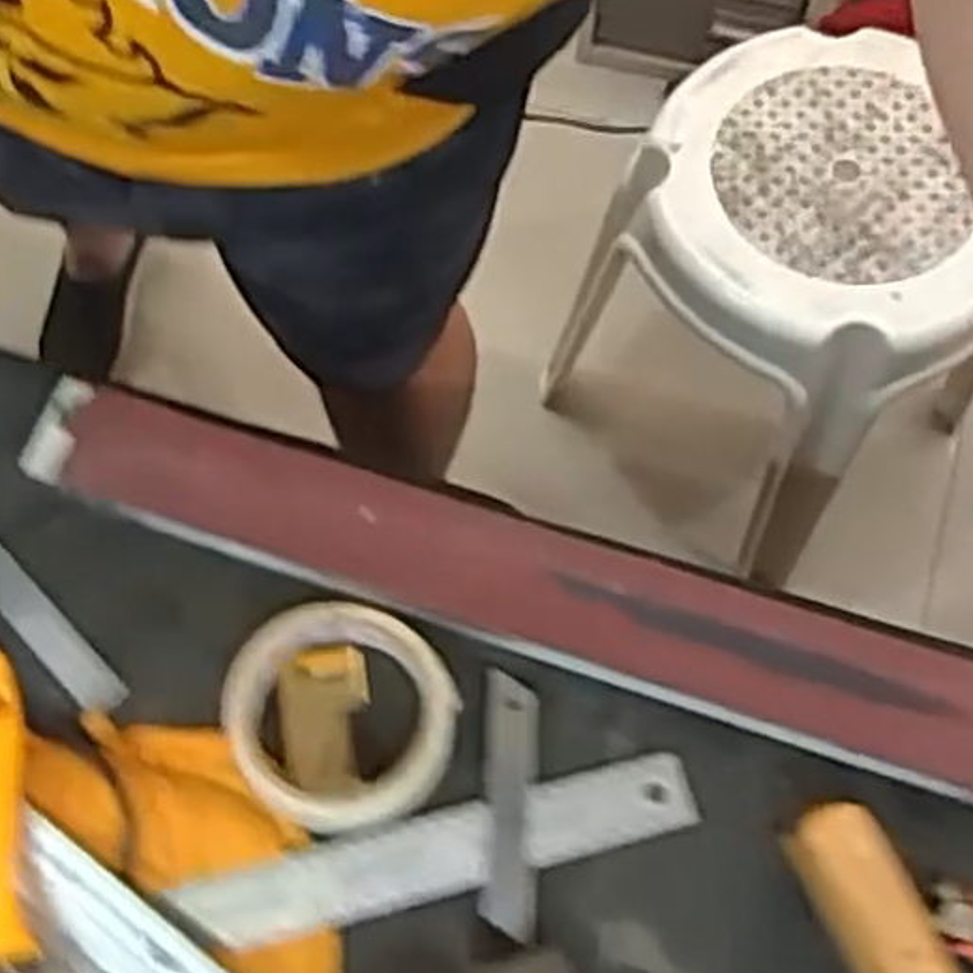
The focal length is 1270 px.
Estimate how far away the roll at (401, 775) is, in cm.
54.2
